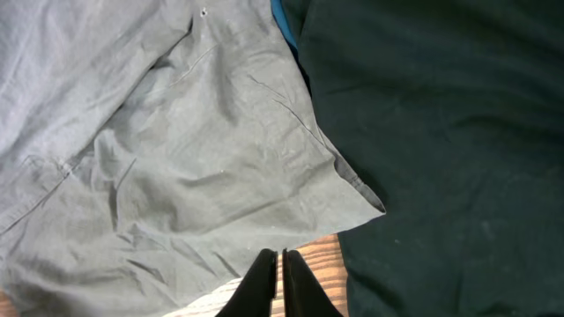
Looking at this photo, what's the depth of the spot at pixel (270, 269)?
7.7 cm

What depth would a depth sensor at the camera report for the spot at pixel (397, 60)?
24.6 cm

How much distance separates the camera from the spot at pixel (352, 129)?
26.4 cm

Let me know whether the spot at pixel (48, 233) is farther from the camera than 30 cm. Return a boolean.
True

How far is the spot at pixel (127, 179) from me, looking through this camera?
32.0 cm

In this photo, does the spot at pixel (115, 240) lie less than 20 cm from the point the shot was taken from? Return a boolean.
False

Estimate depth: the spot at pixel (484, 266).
27.6 cm

